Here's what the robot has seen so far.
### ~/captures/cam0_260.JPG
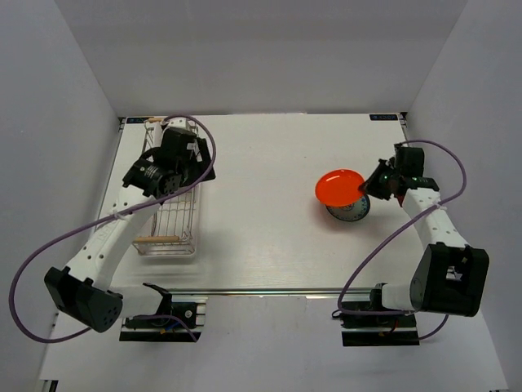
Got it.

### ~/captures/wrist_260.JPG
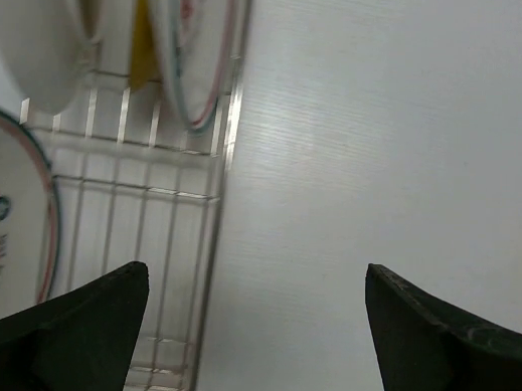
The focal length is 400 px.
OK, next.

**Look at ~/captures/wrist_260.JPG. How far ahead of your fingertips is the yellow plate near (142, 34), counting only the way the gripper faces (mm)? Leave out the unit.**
142

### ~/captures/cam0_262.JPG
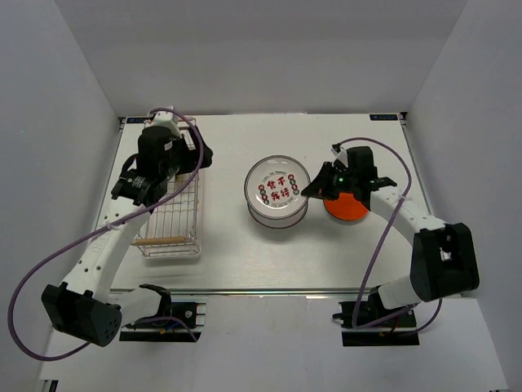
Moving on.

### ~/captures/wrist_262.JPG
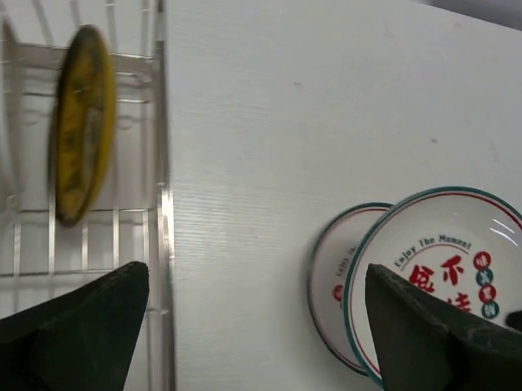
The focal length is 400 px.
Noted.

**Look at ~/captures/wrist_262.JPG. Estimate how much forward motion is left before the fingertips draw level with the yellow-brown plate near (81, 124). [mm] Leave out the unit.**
200

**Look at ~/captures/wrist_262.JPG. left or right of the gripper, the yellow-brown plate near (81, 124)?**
left

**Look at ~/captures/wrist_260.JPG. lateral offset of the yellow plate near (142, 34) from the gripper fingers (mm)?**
left: 67

